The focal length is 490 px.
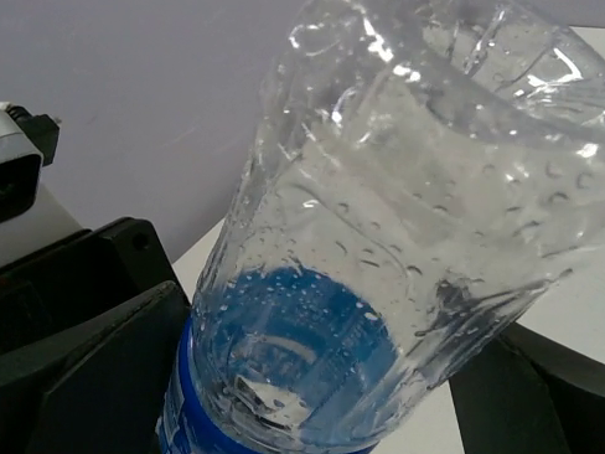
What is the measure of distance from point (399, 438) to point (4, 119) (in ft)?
1.163

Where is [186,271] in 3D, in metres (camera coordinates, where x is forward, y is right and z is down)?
(0.771, -0.181, 0.069)

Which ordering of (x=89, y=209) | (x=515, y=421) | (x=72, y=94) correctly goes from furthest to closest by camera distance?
(x=89, y=209) → (x=72, y=94) → (x=515, y=421)

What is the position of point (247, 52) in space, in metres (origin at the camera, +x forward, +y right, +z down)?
(0.770, -0.085, -0.271)

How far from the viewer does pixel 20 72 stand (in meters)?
0.660

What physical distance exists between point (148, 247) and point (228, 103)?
23.66 inches

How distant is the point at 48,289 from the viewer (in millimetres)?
201

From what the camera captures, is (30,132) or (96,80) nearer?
(30,132)

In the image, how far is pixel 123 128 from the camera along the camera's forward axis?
0.737 metres

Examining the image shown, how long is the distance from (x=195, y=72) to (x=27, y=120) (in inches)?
23.47

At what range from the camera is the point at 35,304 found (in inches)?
7.46

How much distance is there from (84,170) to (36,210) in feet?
1.860

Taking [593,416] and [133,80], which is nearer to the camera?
[593,416]

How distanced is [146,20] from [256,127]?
8.78 inches

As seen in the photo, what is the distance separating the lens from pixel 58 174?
72.4cm

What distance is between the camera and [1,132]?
0.589 ft

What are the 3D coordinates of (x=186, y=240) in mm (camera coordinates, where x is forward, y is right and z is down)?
(842, -197, 23)

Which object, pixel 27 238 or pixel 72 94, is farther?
pixel 72 94

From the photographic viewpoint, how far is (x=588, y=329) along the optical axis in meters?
0.364

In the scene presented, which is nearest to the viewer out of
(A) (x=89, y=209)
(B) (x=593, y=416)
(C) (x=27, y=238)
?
(B) (x=593, y=416)

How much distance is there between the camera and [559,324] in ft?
1.245

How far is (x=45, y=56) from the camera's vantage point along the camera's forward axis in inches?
26.18
